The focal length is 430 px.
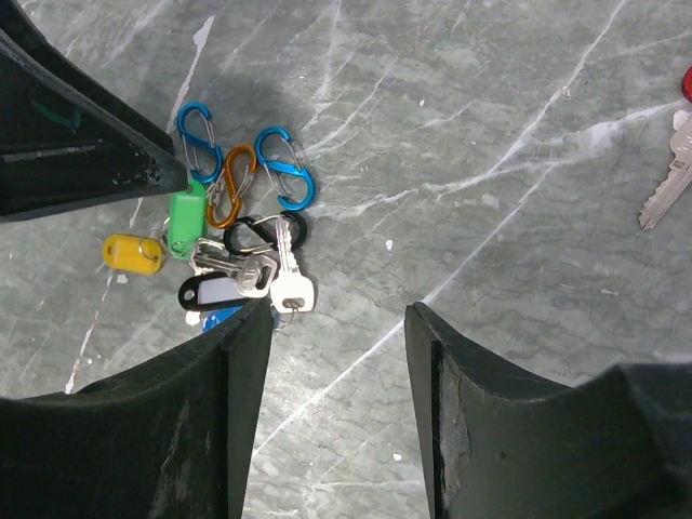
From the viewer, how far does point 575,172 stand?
19.6cm

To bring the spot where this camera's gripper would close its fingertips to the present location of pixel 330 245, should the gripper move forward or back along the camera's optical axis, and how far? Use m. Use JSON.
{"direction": "forward", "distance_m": 0.082}

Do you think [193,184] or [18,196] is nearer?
[18,196]

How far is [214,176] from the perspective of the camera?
0.252m

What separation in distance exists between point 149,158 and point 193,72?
104 mm

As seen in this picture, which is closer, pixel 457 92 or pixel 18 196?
pixel 18 196

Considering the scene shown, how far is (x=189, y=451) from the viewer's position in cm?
7.2

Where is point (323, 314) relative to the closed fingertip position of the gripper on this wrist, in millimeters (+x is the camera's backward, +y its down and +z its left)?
(-81, 14, 13)

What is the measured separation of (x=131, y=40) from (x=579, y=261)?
1.000 feet

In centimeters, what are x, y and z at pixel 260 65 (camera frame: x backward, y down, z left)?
(-25.0, -11.3, 5.6)

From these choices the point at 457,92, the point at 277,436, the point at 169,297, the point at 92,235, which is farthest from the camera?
the point at 92,235

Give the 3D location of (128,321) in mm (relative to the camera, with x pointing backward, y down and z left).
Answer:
(-271, 42, 145)

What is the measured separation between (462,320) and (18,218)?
196 mm

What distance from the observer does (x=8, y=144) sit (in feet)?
0.519

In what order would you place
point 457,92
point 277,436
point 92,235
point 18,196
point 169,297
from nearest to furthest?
point 18,196 → point 457,92 → point 277,436 → point 169,297 → point 92,235

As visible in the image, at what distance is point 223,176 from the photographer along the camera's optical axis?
25.2cm

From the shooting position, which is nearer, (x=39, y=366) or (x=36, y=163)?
(x=36, y=163)

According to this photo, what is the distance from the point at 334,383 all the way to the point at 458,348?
14.4 centimetres

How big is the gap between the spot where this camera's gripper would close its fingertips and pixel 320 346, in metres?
0.088

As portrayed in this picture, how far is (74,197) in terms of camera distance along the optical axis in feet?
0.569

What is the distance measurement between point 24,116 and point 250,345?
0.132 meters

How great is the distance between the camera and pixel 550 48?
20.2 cm

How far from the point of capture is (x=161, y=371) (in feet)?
0.272

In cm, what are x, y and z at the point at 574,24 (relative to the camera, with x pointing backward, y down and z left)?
(-19.9, -11.0, -10.4)

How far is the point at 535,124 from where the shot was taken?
0.203 meters

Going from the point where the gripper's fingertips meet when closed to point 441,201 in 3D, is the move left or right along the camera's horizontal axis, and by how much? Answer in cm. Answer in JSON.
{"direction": "right", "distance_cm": 4.7}

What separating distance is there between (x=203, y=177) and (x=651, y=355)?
248 mm
